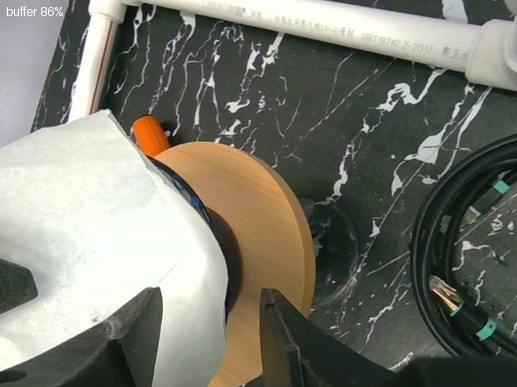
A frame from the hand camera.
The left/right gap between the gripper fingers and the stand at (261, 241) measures 22mm right.
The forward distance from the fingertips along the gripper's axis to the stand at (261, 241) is 40mm.
